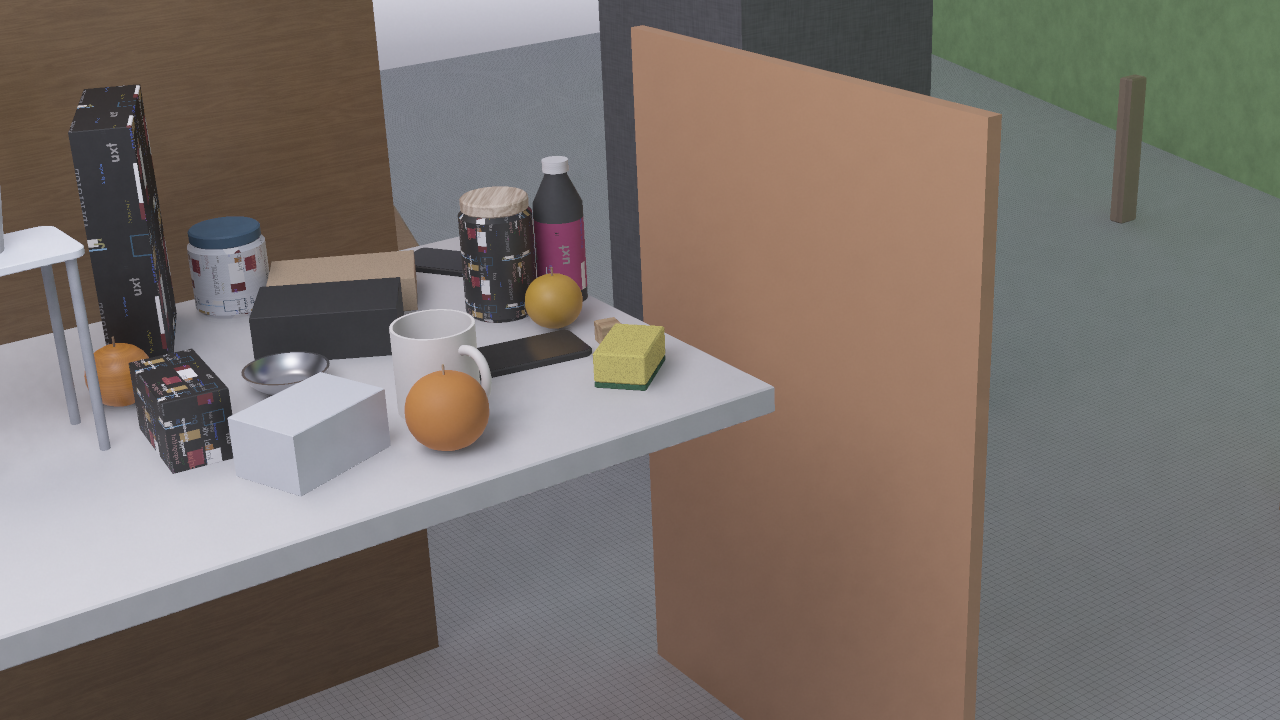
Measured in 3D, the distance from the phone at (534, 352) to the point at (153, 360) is 0.39 m.
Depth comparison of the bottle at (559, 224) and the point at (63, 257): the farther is the bottle at (559, 224).
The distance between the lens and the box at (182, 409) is 1.52 m.
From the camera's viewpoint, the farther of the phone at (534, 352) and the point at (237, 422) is the phone at (534, 352).
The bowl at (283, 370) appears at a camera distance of 1.74 m.
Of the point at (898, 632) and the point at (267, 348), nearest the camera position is the point at (267, 348).
